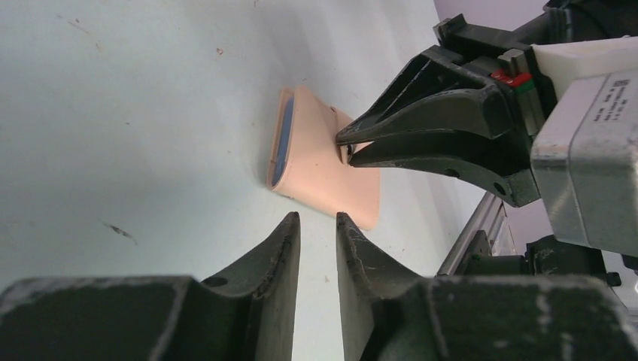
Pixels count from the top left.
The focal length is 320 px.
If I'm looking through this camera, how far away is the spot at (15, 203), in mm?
About 111 mm.
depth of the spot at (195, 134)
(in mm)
About 168 mm.
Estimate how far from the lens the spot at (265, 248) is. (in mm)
About 100 mm.
